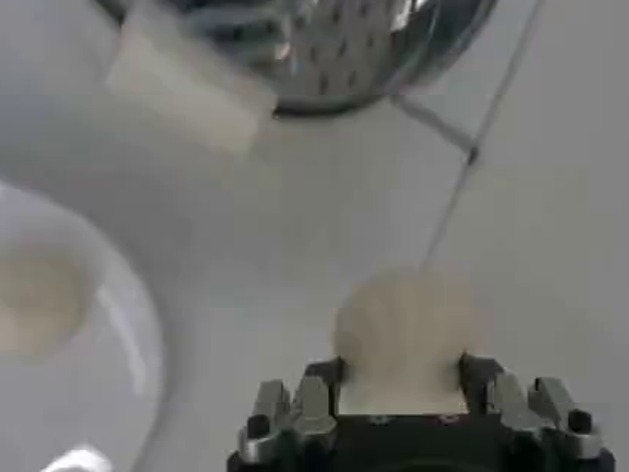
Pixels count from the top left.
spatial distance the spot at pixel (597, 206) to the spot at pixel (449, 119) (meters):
0.285
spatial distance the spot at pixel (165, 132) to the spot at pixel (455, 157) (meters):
0.322
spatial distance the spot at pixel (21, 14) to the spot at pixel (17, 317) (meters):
0.235
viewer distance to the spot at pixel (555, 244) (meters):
0.628
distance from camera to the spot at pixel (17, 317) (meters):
0.405
